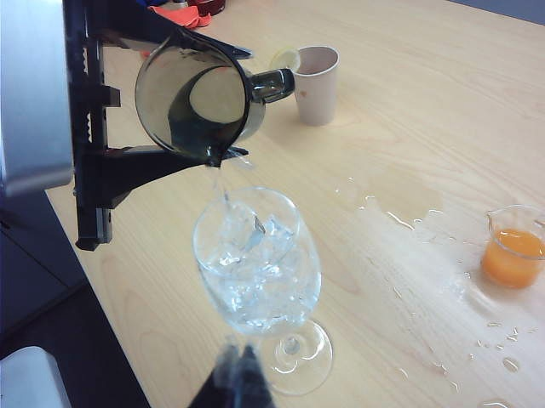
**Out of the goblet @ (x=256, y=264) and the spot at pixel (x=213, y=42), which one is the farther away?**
the goblet @ (x=256, y=264)

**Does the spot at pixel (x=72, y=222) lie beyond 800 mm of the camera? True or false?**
false

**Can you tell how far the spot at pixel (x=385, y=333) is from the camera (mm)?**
366 mm

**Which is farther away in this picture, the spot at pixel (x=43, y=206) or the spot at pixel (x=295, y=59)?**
the spot at pixel (x=43, y=206)

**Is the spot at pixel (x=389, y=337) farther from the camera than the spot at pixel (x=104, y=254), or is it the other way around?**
the spot at pixel (x=104, y=254)

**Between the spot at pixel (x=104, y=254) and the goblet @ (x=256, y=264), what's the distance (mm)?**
323 mm

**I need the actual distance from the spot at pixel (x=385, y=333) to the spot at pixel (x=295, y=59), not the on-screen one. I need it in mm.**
366 mm

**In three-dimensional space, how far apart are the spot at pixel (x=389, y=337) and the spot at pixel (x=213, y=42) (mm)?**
298 mm

